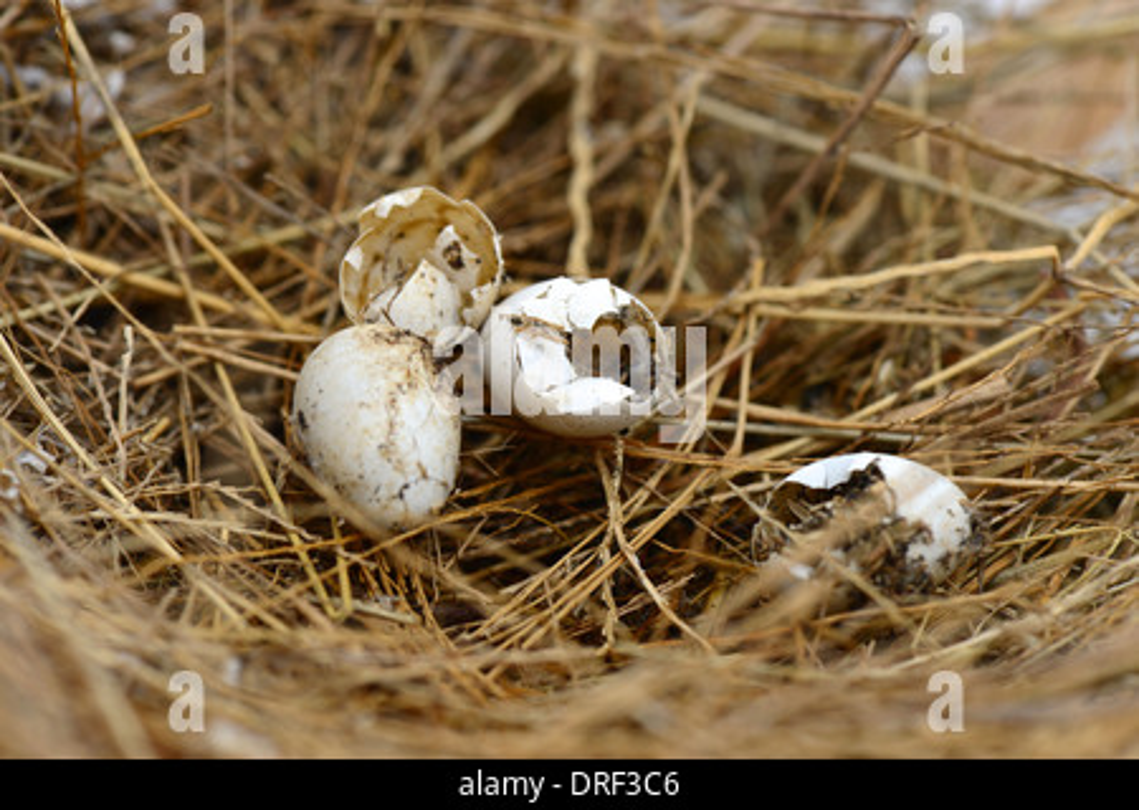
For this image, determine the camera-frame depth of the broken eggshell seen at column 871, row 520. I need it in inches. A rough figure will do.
10 in
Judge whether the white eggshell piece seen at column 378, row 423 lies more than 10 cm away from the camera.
yes
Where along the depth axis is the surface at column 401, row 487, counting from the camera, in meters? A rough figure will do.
0.26 m
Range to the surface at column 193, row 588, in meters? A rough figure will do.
0.25 m
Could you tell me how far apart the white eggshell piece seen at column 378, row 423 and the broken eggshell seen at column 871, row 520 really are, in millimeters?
94 mm
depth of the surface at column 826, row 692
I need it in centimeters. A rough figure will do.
23 cm
